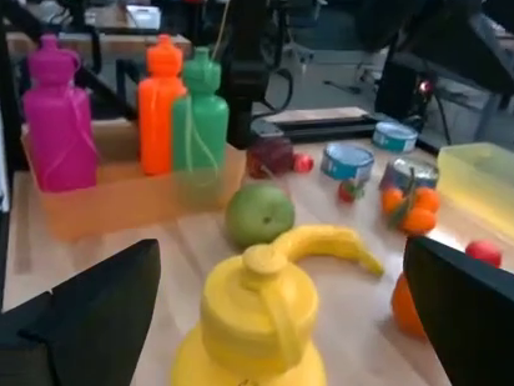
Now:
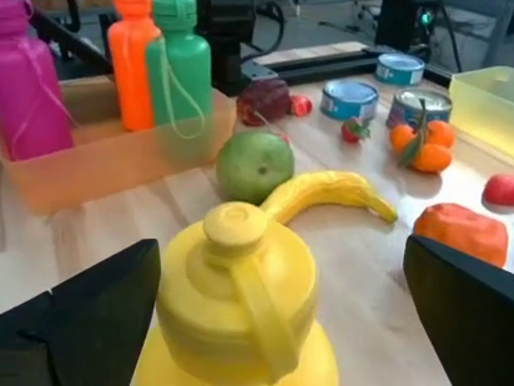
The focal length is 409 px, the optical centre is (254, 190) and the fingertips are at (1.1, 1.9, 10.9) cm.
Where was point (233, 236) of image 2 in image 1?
[264, 267]
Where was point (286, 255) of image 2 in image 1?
[297, 285]
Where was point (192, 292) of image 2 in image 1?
[230, 304]
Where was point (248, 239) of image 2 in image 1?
[274, 269]
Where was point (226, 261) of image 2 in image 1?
[257, 284]
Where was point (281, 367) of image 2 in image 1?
[290, 361]
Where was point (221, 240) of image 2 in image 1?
[255, 268]
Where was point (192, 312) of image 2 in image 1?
[231, 322]
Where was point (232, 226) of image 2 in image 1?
[263, 260]
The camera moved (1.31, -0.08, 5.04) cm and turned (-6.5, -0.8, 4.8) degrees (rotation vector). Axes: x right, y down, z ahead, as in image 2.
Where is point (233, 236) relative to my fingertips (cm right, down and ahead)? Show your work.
In image 1: (264, 267)
Lens distortion: small
With the camera's turn undone = (264, 267) rotated by (6.5, 0.8, -4.8) degrees = (274, 219)
Parallax in x = 274 - 233 = 41 px
Pixels from centre = 274 - 254 = 20 px
Depth = (focal length * move right - pixels from centre * move ahead) / parallax = (409 * 1.31 - 20 * 5.04) / 41 = (535.79 - 100.8) / 41 = 434.99 / 41 = 10.6 cm
Right of the camera = (x - centre x) * depth / focal length = (233 - 254) * 10.6 / 409 = -0.5 cm
Down from the camera = (y - centre y) * depth / focal length = (236 - 190) * 10.6 / 409 = 1.2 cm
From the fingertips = (right, down, depth) - fingertips = (-0.5, 1.2, 10.6) - (1.1, 1.9, 10.9) = (-1.6, -0.7, -0.3) cm
Between the fingers? yes
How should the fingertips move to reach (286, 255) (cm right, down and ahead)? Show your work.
In image 1: (297, 285)
Lens distortion: small
With the camera's turn undone = (297, 285) rotated by (6.5, 0.8, -4.8) degrees = (308, 233)
Parallax in x = 308 - 286 = 22 px
Pixels from centre = 308 - 254 = 54 px
Depth = (focal length * move right - pixels from centre * move ahead) / parallax = (409 * 1.31 - 54 * 5.04) / 22 = (535.79 - 272.16) / 22 = 263.63 / 22 = 12.0 cm
Right of the camera = (x - centre x) * depth / focal length = (286 - 254) * 12.0 / 409 = 0.9 cm
Down from the camera = (y - centre y) * depth / focal length = (255 - 190) * 12.0 / 409 = 1.9 cm
From the fingertips = (right, down, depth) - fingertips = (0.9, 1.9, 12.0) - (1.1, 1.9, 10.9) = (-0.2, 0.0, 1.1) cm
Between the fingers? maybe
